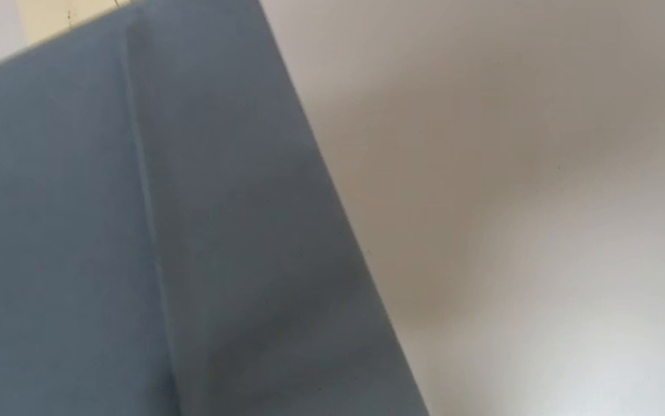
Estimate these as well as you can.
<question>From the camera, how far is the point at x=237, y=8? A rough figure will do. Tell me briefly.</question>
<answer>Relative to the camera, the point at x=237, y=8 sits at a depth of 0.08 metres.</answer>
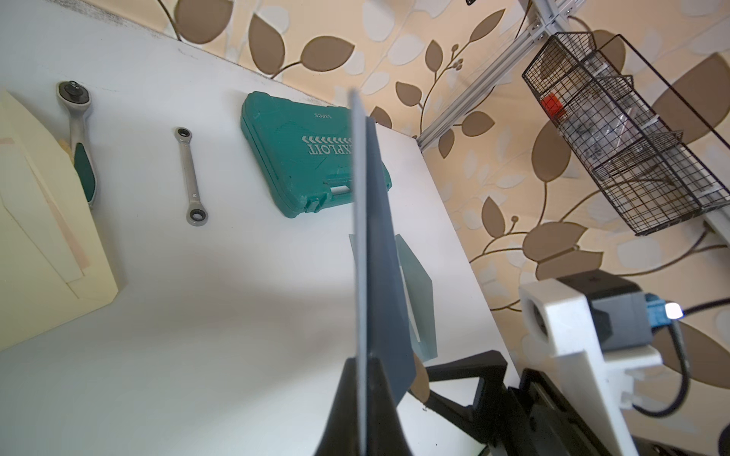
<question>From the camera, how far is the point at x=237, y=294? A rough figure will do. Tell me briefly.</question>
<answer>Relative to the camera, the point at x=237, y=294 sits at a depth of 0.30 metres.</answer>
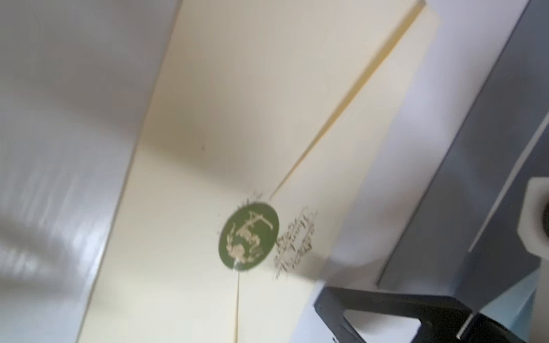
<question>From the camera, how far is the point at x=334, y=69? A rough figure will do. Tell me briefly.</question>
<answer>Relative to the camera, the point at x=334, y=69 sits at a depth of 0.14 metres.</answer>
